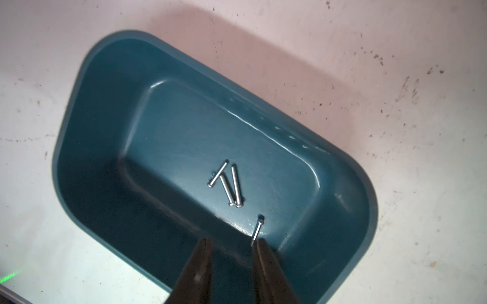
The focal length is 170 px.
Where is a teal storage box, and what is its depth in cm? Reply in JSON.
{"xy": [184, 123], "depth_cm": 19.0}
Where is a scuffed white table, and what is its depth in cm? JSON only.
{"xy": [395, 132], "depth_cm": 16.4}
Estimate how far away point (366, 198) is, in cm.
11.2
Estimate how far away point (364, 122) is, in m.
0.167
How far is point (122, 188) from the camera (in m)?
0.203
